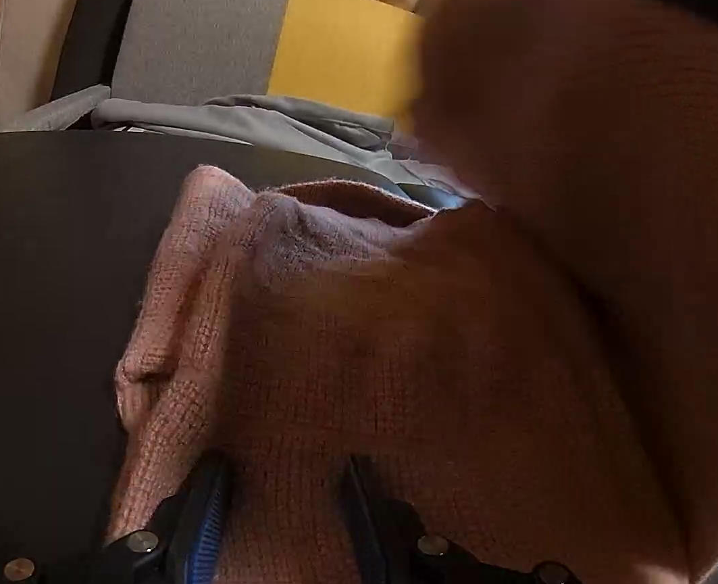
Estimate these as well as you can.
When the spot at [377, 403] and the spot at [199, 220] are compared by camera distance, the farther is the spot at [199, 220].
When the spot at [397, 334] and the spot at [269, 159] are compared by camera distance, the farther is the spot at [269, 159].
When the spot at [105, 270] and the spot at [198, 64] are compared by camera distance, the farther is the spot at [198, 64].
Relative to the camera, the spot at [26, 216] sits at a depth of 0.203 m.
